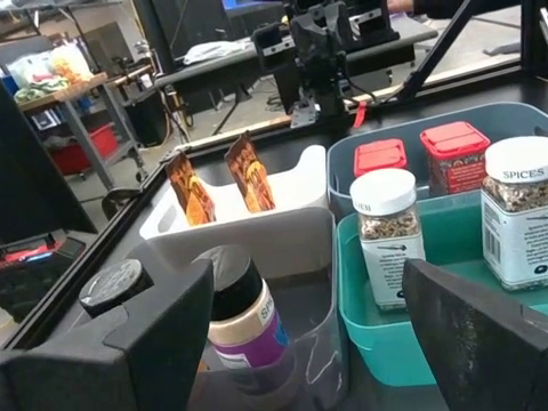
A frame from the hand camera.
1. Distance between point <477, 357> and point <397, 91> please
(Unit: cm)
Straight line: 68.6 cm.
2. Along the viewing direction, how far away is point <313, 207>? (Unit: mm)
About 321 mm from the camera.
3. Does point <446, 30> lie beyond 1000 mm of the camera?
No
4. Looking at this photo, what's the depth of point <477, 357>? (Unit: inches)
Roughly 2.8 in.
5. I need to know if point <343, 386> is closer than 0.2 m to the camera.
No
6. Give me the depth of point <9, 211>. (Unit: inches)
Close to 112.8 in.
